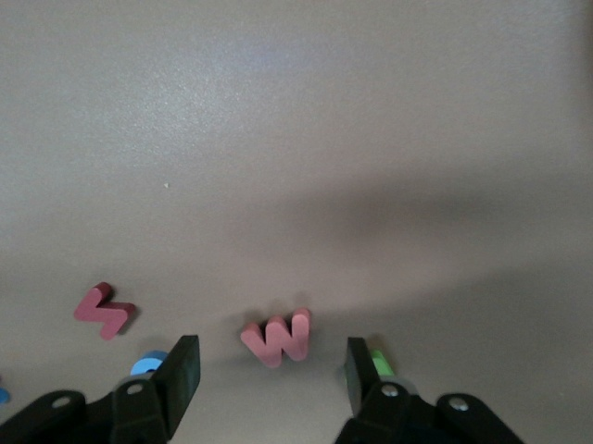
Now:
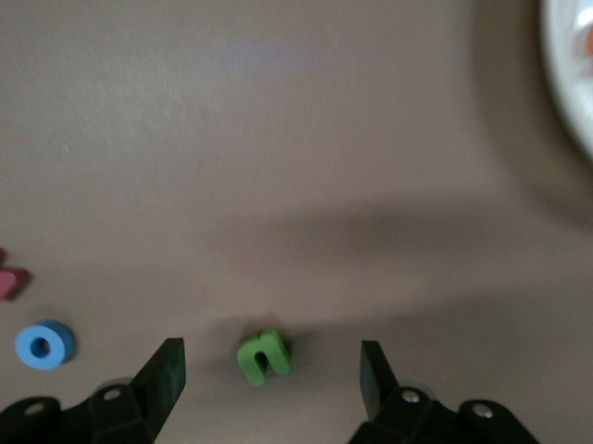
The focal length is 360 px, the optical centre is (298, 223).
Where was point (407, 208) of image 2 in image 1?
[519, 221]
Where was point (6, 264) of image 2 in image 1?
[115, 300]
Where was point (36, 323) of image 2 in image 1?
[147, 355]
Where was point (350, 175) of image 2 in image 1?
[457, 191]
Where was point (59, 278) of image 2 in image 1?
[165, 311]
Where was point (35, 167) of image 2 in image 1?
[137, 206]
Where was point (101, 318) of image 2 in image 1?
[207, 348]
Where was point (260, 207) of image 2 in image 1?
[363, 230]
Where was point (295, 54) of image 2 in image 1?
[393, 70]
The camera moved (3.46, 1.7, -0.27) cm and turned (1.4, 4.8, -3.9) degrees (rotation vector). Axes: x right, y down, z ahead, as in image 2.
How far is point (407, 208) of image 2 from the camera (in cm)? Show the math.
In image 1: (519, 221)
Lens distortion: small
Corrected for the turn = (519, 221) rotated by (-1.4, -4.8, 3.9) degrees = (479, 243)
Parallax in x = 479 - 407 = 72 px
Pixels from centre = 479 - 298 = 181 px
Depth = (focal length × move right - pixels from centre × move ahead) / parallax = (360 × 3.46 - 181 × (-0.27)) / 72 = (1245.6 - (-48.87)) / 72 = 1294.47 / 72 = 18.0 cm
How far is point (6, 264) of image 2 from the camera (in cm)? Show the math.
In image 1: (115, 300)
Lens distortion: small
Corrected for the turn = (115, 300) rotated by (-1.4, -4.8, 3.9) degrees = (69, 299)
Parallax in x = 69 - 6 = 63 px
Pixels from centre = 69 - 298 = -229 px
Depth = (focal length × move right - pixels from centre × move ahead) / parallax = (360 × 3.46 - (-229) × (-0.27)) / 63 = (1245.6 - 61.83) / 63 = 1183.77 / 63 = 18.8 cm
